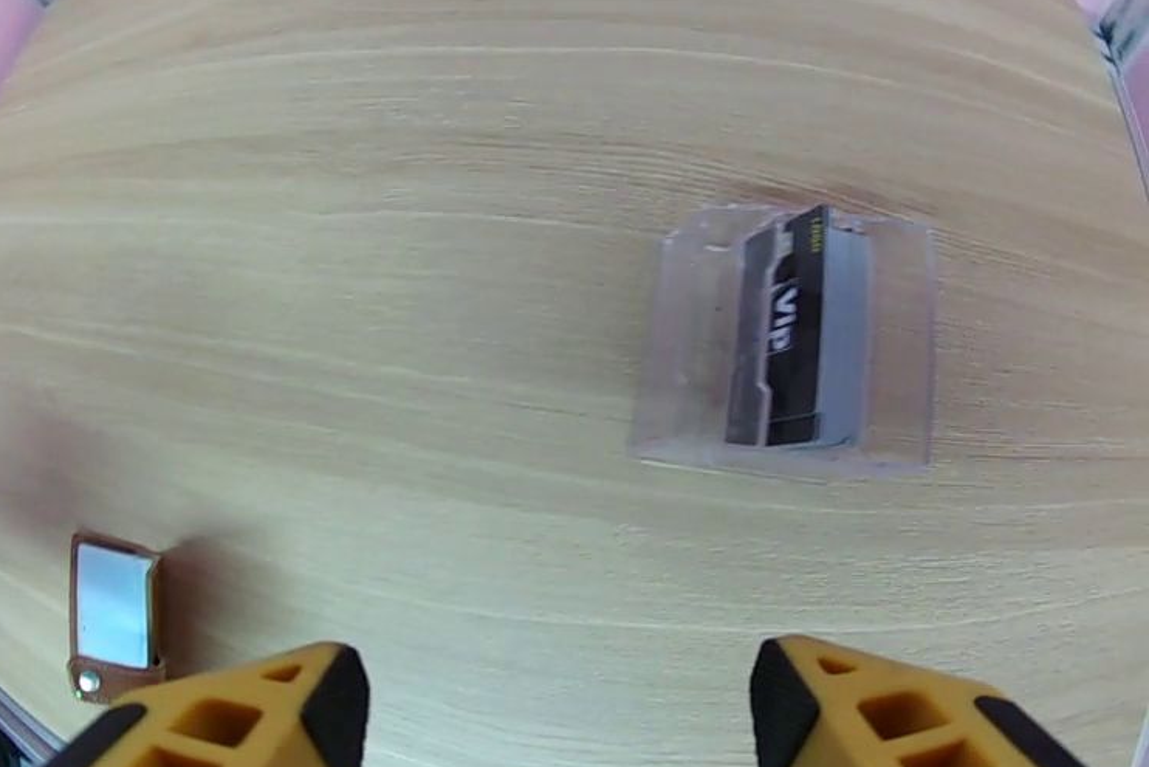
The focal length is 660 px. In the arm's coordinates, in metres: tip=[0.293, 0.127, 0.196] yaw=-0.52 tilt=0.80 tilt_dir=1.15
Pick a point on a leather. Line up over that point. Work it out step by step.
Leather: pixel (118, 679)
Where the gripper would land: (611, 602)
Gap right in the picture ≈ -0.266 m
Gap up in the picture ≈ -0.069 m
Picture right, in the arm's axes = (cos(yaw), sin(yaw)) = (cos(-0.52), sin(-0.52)) = (0.868, -0.497)
Picture up, in the arm's axes = (-sin(yaw), cos(yaw)) = (0.497, 0.868)
Move = gap right · picture right + gap up · picture up = -0.266 · (0.868, -0.497) + (-0.069) · (0.497, 0.868) = (-0.265, 0.072) m
Target = tip + move = (0.293, 0.127) + (-0.265, 0.072) = (0.028, 0.199) m
Distance to move = √((-0.265)² + 0.072²) = 0.275 m
Lined up already (within 0.02 m)? 0.275 ≥ 0.02, so no
